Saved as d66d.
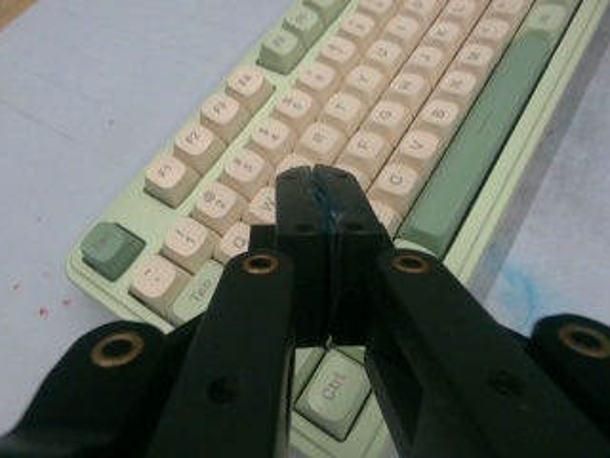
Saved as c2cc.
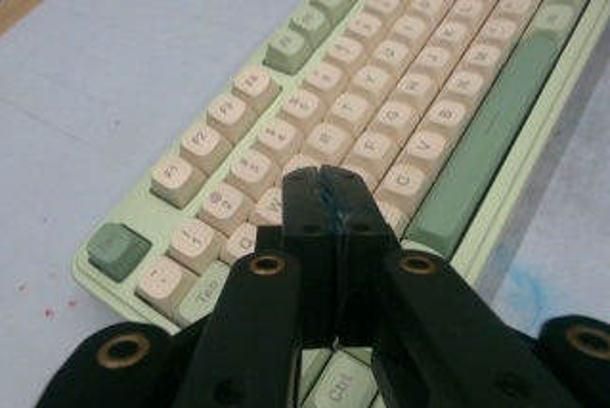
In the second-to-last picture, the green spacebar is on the right.
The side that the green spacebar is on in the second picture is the right.
